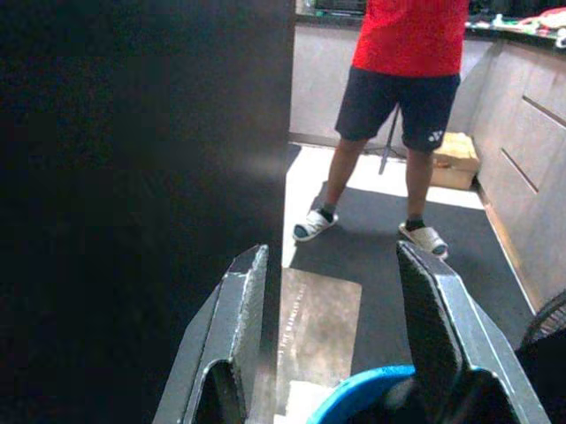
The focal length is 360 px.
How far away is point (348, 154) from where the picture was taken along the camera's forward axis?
1.367 m

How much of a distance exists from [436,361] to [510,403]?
0.016 metres

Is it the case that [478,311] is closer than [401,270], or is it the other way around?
[478,311]

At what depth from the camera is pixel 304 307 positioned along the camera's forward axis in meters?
1.160

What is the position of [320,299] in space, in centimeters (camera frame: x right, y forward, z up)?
(11.3, 120.0, -28.5)

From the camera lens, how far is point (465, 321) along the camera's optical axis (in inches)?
2.87

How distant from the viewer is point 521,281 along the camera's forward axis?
4.427 ft

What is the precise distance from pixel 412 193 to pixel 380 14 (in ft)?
2.189

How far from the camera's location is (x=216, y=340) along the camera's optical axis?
0.072 meters

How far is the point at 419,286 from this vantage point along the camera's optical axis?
8.9cm

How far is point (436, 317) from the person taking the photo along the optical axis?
78 millimetres

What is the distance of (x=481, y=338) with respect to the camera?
0.230ft

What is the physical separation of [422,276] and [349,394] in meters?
0.402

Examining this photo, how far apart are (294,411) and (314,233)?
788mm

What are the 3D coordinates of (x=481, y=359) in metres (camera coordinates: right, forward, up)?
(0.036, 0.066, -0.027)

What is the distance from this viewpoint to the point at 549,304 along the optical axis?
595 mm

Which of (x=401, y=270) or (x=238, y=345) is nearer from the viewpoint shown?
(x=238, y=345)

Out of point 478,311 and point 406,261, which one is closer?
point 478,311

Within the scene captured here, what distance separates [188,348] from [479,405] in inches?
2.23

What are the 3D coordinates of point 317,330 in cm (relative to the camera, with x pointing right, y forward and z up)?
(9.5, 109.2, -35.5)

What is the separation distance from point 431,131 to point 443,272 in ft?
4.217
